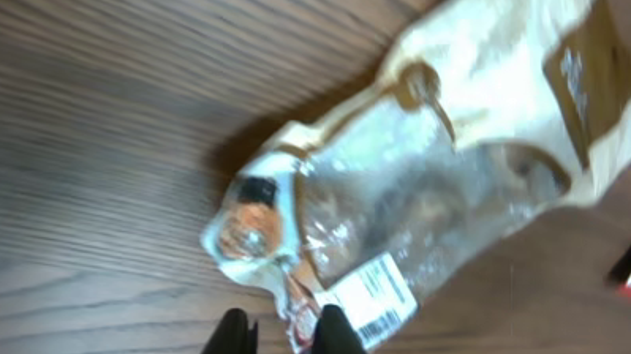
**Question:** the depth at the point at <592, 346> (cm)? Number only.
**Answer:** 37.8

**Question:** The point at <62, 345> or the point at <557, 278>, farther from camera?
**Answer:** point at <557, 278>

**Question:** The point at <486, 0> — depth (cm)? Number only.
**Answer:** 21.9

**Question:** Is the distance from the camera to the point at <451, 337> smaller than the distance from the camera to the point at <143, 206>?
**Answer:** No.

**Question:** What's the depth of the point at <209, 308> in this frame (cm)? Number only.
**Answer:** 25.3

**Question:** What's the length of the vector from the point at <557, 278> to the point at <209, 308> (cm)? Number only.
**Answer:** 21.7

